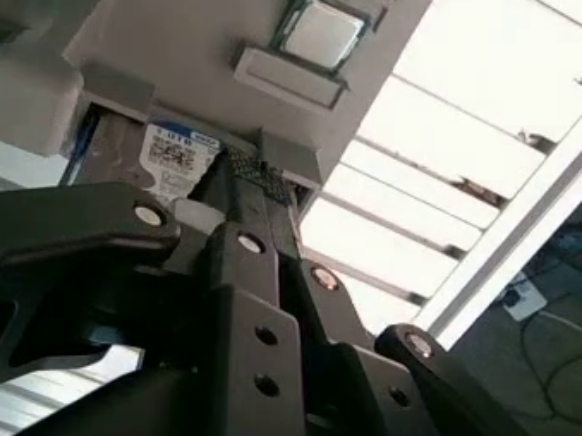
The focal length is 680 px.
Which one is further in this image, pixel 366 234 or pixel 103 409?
pixel 366 234

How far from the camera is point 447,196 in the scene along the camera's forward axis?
1.343ft

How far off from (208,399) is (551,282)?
4.869 ft

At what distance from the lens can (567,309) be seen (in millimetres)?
1521

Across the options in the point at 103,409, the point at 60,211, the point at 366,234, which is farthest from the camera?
the point at 366,234

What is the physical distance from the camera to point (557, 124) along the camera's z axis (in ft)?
1.279

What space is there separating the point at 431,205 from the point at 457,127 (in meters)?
0.049

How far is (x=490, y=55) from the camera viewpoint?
0.367 metres

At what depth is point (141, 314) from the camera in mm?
112

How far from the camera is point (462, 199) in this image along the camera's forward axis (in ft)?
1.348

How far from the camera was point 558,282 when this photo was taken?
146.2cm

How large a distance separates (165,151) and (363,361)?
0.731 feet

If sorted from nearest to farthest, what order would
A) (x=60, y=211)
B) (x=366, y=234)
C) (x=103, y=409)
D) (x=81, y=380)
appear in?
(x=103, y=409) < (x=60, y=211) < (x=366, y=234) < (x=81, y=380)

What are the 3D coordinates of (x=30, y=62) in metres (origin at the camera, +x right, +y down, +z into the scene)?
(-0.082, -0.049, 0.206)

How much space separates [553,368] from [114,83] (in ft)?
4.905

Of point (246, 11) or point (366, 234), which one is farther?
point (366, 234)

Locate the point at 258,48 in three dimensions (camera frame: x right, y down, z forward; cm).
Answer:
(-1.7, -8.3, 33.8)

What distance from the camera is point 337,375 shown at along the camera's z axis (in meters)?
0.107

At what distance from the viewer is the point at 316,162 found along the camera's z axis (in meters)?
0.365

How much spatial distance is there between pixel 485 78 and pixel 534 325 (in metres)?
1.278

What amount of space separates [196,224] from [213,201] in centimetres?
2.0

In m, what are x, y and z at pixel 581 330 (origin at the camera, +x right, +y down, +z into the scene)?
(0.620, 0.244, 1.552)

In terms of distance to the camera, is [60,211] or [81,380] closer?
[60,211]
